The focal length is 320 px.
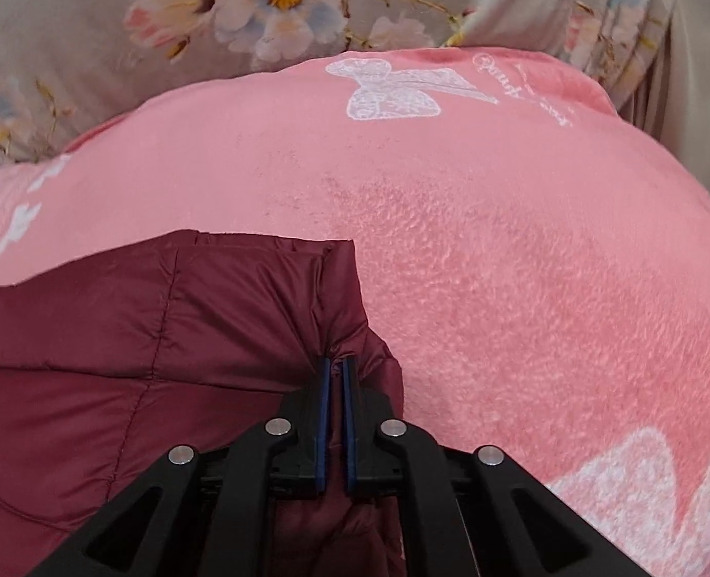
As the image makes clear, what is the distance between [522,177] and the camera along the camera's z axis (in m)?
0.217

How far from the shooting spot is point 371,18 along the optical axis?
395 mm

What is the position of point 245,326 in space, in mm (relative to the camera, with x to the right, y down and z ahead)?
(-49, 17, 137)

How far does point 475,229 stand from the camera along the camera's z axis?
7.05 inches

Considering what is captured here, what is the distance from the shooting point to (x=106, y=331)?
0.137 metres

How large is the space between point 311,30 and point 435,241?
1.579ft

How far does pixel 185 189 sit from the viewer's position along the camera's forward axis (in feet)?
0.779

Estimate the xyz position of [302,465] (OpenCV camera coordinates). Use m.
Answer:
(-0.012, 0.043, 0.067)

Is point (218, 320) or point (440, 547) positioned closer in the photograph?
point (440, 547)

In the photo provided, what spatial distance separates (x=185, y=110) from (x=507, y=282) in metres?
0.445

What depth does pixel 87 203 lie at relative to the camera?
259 millimetres

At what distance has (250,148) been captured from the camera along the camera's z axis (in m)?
0.265

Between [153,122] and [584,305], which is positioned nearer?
[584,305]

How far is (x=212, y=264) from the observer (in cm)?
15.6

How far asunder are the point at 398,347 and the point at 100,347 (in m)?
0.161

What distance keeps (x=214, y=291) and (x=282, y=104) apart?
0.923 ft

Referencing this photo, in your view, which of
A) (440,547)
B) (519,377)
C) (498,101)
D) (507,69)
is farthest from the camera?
(507,69)

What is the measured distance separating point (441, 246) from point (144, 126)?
0.443 meters

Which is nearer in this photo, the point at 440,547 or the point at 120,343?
the point at 440,547

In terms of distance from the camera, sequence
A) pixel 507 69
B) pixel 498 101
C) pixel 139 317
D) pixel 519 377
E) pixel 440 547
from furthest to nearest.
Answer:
1. pixel 507 69
2. pixel 498 101
3. pixel 139 317
4. pixel 519 377
5. pixel 440 547

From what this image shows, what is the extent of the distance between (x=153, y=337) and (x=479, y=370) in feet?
0.517

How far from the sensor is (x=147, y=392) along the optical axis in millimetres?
123

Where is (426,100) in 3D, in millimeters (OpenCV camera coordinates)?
(86, -218, 314)
